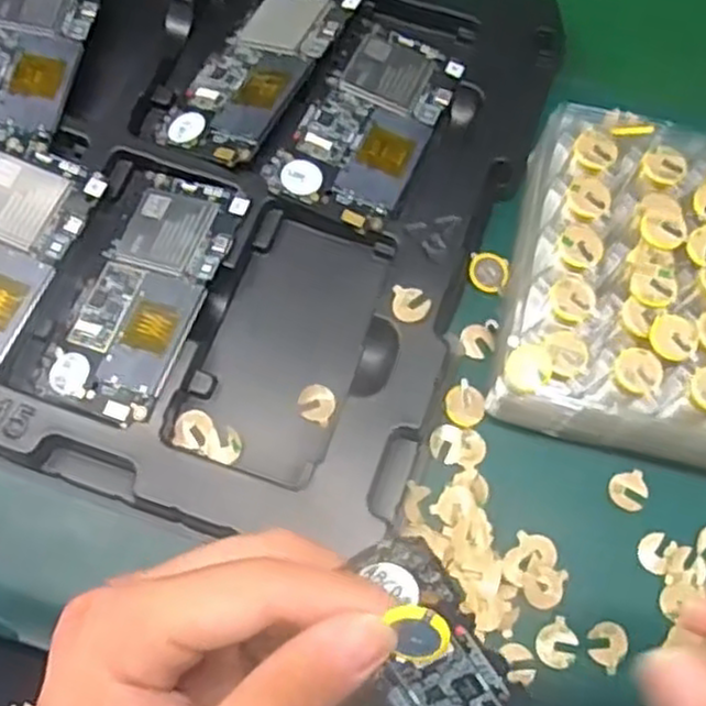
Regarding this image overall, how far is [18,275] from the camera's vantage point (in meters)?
0.377

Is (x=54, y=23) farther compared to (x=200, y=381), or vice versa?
(x=54, y=23)

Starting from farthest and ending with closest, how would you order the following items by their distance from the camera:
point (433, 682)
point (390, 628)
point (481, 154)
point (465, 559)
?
point (481, 154)
point (465, 559)
point (433, 682)
point (390, 628)

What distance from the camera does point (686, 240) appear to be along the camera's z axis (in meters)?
0.349

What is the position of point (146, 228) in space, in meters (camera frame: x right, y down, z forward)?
(-0.103, -0.062, 0.397)

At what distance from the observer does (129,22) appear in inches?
17.14

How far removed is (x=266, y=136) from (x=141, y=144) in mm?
66

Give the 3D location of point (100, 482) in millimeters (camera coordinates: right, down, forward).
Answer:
(-115, 59, 365)

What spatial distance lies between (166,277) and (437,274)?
0.130m

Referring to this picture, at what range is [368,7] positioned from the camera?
1.461 ft

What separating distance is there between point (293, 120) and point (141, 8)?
11.8 centimetres

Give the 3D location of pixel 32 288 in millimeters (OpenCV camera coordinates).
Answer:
(-149, -30, 372)

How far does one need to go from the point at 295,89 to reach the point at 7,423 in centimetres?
21.7

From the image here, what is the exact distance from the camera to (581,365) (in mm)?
334

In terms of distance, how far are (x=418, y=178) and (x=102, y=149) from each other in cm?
16.2

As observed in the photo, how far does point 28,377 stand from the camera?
378 millimetres

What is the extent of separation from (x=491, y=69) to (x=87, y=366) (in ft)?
0.833

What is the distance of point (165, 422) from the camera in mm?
364

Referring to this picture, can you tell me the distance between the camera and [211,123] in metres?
0.408

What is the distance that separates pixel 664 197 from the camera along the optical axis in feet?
1.168

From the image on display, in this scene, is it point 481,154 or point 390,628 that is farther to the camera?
point 481,154

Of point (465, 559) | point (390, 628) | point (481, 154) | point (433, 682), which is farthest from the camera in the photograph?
point (481, 154)
